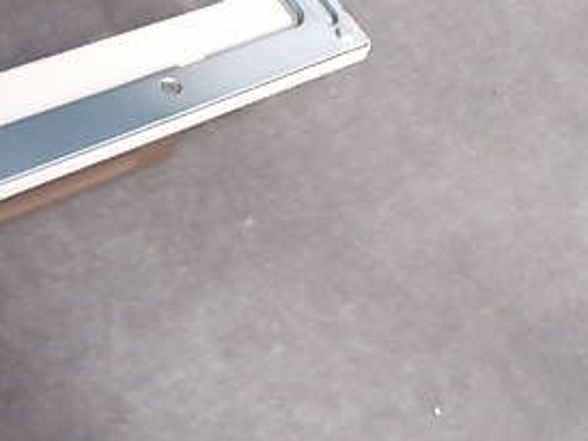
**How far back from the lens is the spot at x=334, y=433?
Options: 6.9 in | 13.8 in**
13.8 in

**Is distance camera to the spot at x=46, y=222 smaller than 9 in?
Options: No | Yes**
No

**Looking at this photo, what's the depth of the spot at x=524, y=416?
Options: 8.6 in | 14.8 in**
14.8 in

